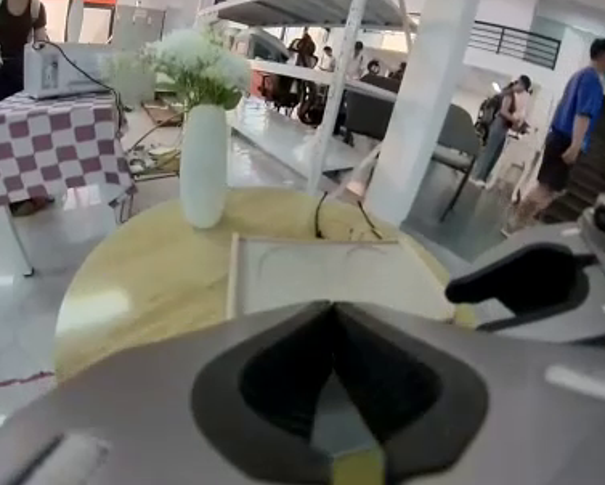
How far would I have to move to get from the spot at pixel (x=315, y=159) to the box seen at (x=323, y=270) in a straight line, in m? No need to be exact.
0.79
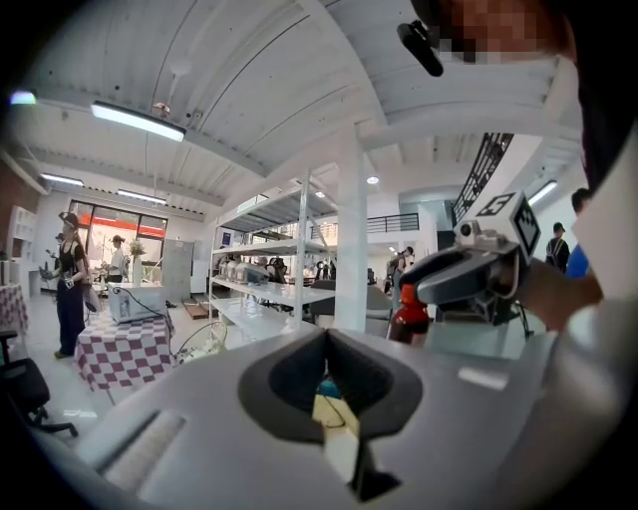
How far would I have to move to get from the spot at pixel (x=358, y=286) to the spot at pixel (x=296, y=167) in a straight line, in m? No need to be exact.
1.76
